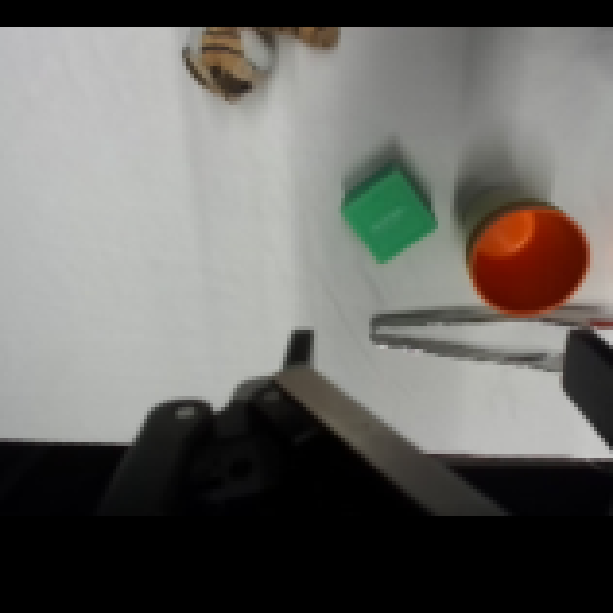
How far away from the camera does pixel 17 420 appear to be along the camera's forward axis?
1.869ft

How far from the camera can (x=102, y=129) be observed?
0.41m

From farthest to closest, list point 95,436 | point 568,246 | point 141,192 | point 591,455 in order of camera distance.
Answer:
1. point 95,436
2. point 591,455
3. point 141,192
4. point 568,246

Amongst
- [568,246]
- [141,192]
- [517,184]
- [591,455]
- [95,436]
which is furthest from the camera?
[95,436]

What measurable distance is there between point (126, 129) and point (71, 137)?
0.05 metres

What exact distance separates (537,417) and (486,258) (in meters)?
0.20

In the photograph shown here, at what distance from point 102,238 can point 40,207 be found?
0.06m

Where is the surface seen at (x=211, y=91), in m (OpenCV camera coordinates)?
(-0.070, -0.159, 0.343)

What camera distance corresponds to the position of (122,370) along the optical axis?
1.698 feet

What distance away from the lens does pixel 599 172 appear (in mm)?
363

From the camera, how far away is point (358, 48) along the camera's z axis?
13.80 inches

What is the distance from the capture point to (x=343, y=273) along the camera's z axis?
433 mm

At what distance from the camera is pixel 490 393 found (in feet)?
1.53

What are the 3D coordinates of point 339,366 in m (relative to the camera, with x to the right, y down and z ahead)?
(0.034, 0.060, 0.477)

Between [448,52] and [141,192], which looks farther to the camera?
[141,192]

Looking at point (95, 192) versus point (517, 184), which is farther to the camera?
point (95, 192)

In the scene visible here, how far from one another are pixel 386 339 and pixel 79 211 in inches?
12.13

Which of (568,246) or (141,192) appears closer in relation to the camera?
(568,246)

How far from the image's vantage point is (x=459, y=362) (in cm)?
45.6

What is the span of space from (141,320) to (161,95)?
21.6cm

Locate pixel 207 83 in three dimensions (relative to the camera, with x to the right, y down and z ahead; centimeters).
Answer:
(-7.1, -16.0, 33.4)

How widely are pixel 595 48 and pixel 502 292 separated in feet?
0.65

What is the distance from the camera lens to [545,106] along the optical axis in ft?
1.14
